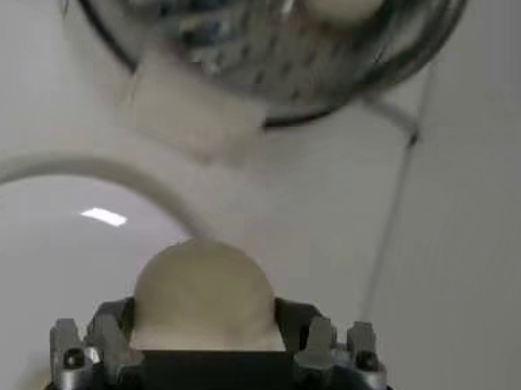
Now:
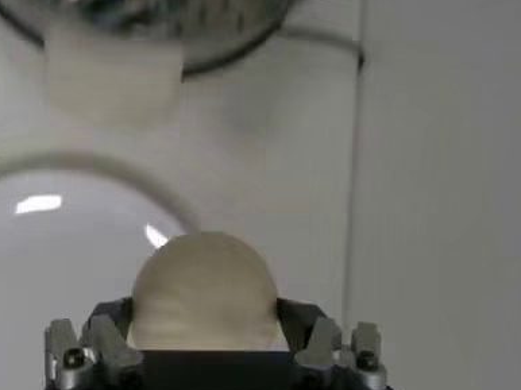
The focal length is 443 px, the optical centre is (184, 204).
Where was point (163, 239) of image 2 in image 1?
hidden
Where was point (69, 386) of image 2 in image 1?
on the gripper
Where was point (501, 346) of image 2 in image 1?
out of view
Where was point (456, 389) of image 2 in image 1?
out of view
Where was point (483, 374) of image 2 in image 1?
out of view
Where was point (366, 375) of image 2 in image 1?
on the gripper
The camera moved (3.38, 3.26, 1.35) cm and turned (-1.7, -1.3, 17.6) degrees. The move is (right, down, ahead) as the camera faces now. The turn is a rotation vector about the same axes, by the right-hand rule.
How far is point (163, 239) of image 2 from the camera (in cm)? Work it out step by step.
Match in image 1: hidden, so can't triangulate
Depth by eye ≈ 45.7 cm
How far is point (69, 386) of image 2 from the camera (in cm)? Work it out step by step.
Match in image 1: it moves with the camera, so can't triangulate
Depth by eye ≈ 13.8 cm
